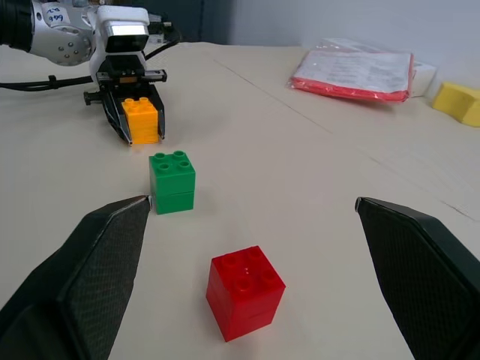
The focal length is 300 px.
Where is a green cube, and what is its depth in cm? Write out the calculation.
Location: (172, 182)
Edges: (170, 153), (175, 212)
Apparent size = sqrt((175 - 170)**2 + (212 - 153)**2) = 59 px
True size ~ 4.9 cm
Depth = focal length * true size / apparent size = 300 * 4.9 / 59 = 24.9 cm
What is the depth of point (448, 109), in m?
0.586
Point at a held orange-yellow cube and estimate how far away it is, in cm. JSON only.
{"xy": [142, 119], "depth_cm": 31.1}
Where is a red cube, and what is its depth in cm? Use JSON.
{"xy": [246, 292], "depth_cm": 15.5}
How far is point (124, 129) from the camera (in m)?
0.312
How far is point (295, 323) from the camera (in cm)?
18.1
